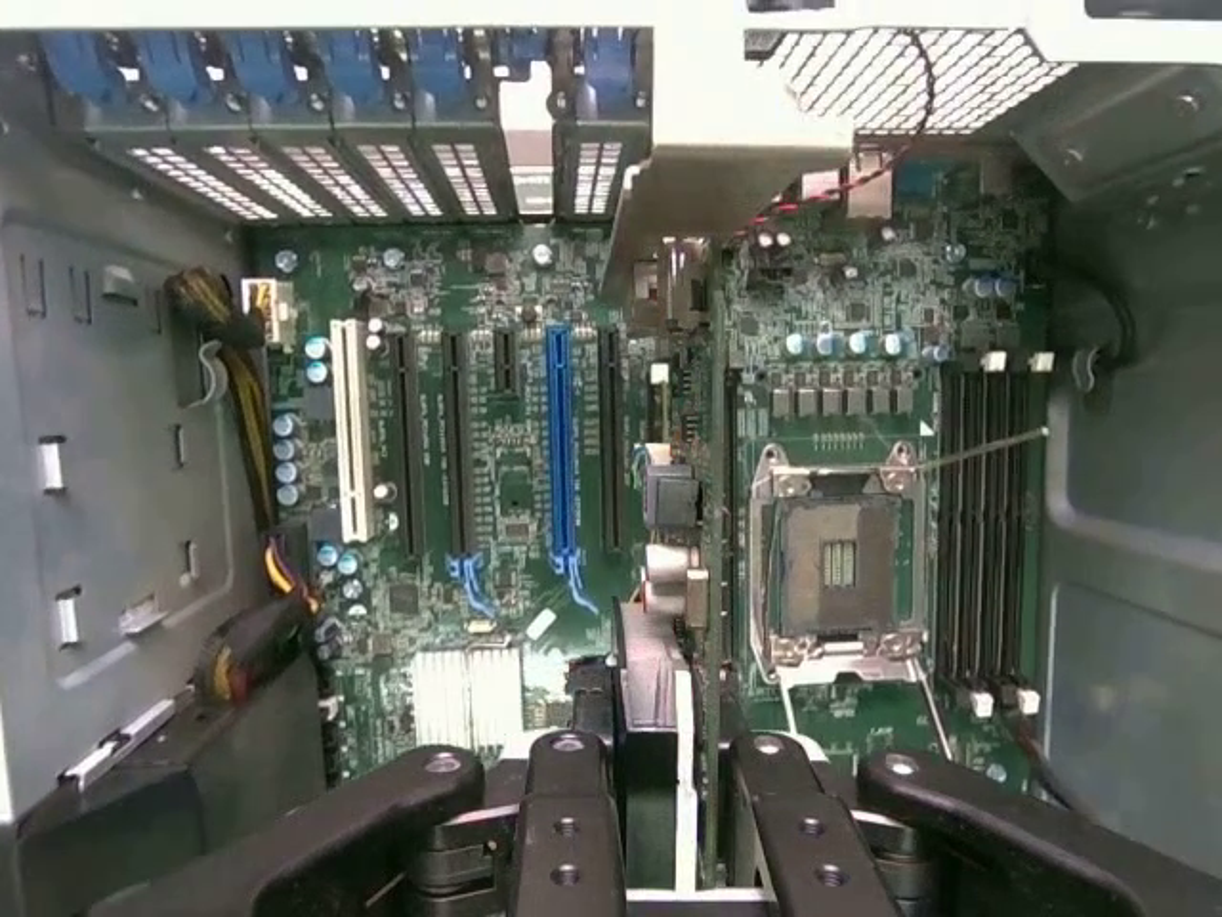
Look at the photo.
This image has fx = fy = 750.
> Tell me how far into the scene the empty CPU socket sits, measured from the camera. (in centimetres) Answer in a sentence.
I'd estimate 31.8cm.
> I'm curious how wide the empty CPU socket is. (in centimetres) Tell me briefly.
roughly 5.1cm
